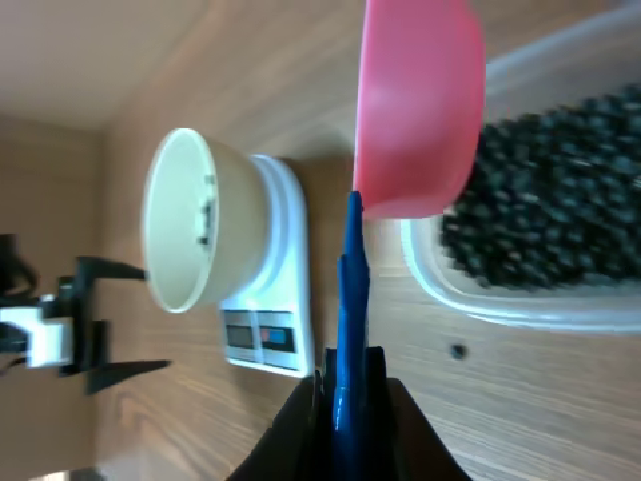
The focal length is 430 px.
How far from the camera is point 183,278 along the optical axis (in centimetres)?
45.4

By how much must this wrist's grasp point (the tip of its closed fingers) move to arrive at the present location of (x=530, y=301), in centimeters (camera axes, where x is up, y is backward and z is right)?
(0.8, -9.1, 8.7)

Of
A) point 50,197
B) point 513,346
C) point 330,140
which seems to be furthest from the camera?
point 50,197

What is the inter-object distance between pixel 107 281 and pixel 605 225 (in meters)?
1.01

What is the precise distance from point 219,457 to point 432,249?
0.46 metres

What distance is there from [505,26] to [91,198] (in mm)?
1040

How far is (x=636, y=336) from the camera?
0.668 feet

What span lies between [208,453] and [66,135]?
2.704 ft

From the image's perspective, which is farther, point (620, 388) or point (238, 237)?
point (238, 237)

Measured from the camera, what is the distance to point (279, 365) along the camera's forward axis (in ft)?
1.38

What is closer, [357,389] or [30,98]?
[357,389]

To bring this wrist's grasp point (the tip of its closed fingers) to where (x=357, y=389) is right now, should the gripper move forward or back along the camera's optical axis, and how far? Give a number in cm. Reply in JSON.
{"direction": "back", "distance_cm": 1.7}

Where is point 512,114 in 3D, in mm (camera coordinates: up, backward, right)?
(65, -215, 99)

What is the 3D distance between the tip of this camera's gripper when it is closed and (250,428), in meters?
0.44

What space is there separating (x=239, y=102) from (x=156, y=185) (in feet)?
0.49

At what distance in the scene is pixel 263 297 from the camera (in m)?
0.43

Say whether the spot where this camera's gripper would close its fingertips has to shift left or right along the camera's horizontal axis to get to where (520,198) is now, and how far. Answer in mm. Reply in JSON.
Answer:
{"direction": "right", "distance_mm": 93}

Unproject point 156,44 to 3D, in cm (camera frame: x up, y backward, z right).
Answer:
(31.2, -70.8, -26.0)

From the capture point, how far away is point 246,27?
526 mm

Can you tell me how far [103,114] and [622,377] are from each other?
1036mm

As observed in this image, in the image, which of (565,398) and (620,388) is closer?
(620,388)

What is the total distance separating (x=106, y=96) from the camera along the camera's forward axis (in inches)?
34.94

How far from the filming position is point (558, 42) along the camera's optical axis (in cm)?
16.8

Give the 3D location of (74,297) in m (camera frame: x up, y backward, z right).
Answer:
(-0.057, -0.451, -0.246)

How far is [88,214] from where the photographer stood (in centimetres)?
106.6

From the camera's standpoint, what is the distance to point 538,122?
0.680 ft

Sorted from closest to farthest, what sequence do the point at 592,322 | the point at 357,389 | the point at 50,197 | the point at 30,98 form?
the point at 357,389 → the point at 592,322 → the point at 30,98 → the point at 50,197
